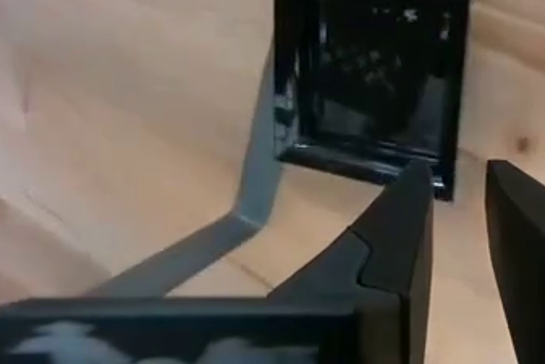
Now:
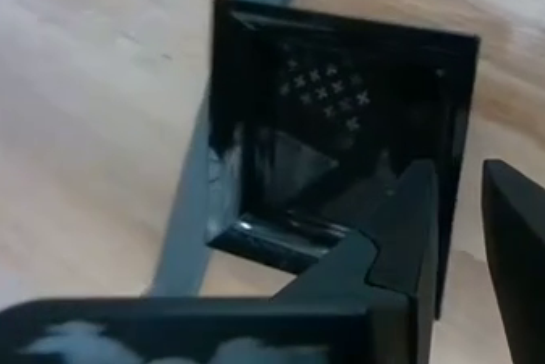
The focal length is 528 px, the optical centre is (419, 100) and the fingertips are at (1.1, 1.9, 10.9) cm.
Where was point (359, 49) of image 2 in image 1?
out of view
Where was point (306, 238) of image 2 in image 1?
[354, 154]
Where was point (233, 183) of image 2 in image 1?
[293, 112]
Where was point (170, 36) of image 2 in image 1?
[241, 5]
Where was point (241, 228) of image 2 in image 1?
[302, 148]
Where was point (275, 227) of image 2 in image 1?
[329, 147]
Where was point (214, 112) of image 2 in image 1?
[277, 59]
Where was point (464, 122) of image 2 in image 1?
[463, 50]
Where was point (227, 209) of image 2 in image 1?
[290, 133]
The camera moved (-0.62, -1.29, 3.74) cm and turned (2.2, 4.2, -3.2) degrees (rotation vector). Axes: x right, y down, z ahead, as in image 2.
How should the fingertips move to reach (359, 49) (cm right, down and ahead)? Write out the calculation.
Match in image 1: out of view, so can't triangulate
Depth ≈ 12.3 cm
Right of the camera = (x - centre x) · depth / focal length = (359 - 419) · 12.3 / 528 = -1.4 cm
Down from the camera = (y - centre y) · depth / focal length = (49 - 100) · 12.3 / 528 = -1.2 cm
From the fingertips = (right, down, depth) - fingertips = (-1.4, -1.2, 12.3) - (1.1, 1.9, 10.9) = (-2.5, -3.1, 1.4) cm
Between the fingers? no
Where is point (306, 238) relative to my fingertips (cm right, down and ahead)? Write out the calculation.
Match in image 1: (354, 154)
Lens distortion: small
Corrected for the turn = (354, 154) rotated by (-2.2, -4.2, 3.2) degrees = (310, 170)
Parallax in y = 170 - 238 = -68 px
Pixels from centre = 170 - 100 = 70 px
Depth = (focal length · move down - pixels from centre · move ahead) / parallax = (528 · (-1.29) - 70 · 3.74) / (-68) = (-681.12 - 261.8) / (-68) = -942.92 / (-68) = 13.9 cm
Right of the camera = (x - centre x) · depth / focal length = (306 - 419) · 13.9 / 528 = -3.0 cm
Down from the camera = (y - centre y) · depth / focal length = (238 - 100) · 13.9 / 528 = 3.6 cm
From the fingertips = (right, down, depth) - fingertips = (-3.0, 3.6, 13.9) - (1.1, 1.9, 10.9) = (-4.1, 1.7, 3.0) cm
Between the fingers? no
